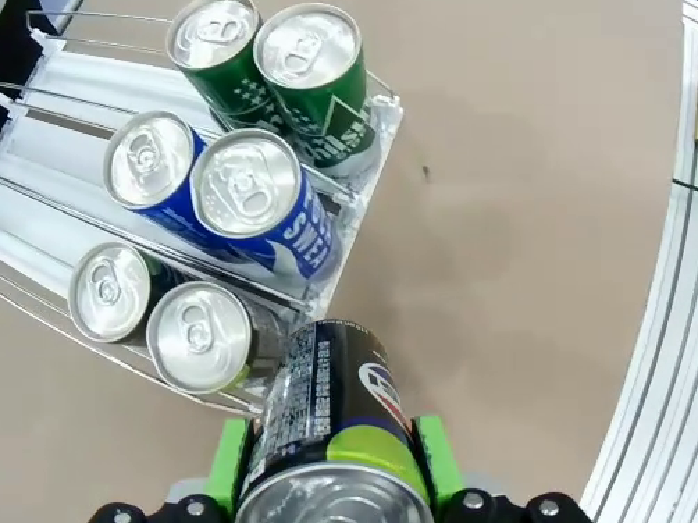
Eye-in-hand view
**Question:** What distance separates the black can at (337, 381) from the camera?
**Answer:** Its depth is about 13.9 cm.

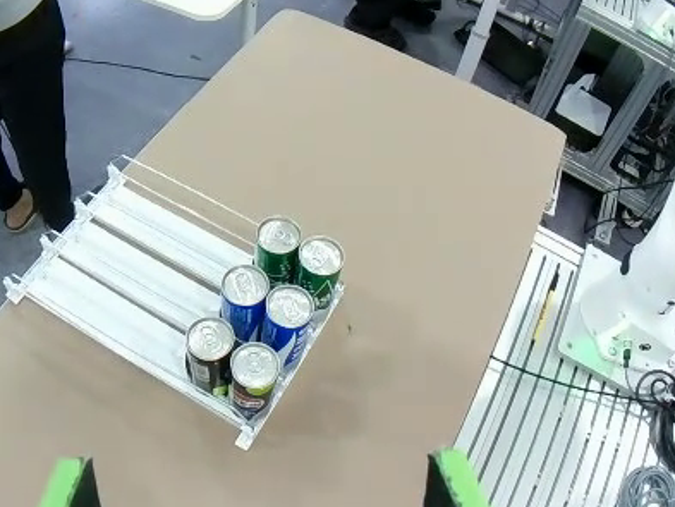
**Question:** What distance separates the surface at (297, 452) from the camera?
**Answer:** Its depth is about 70.5 cm.

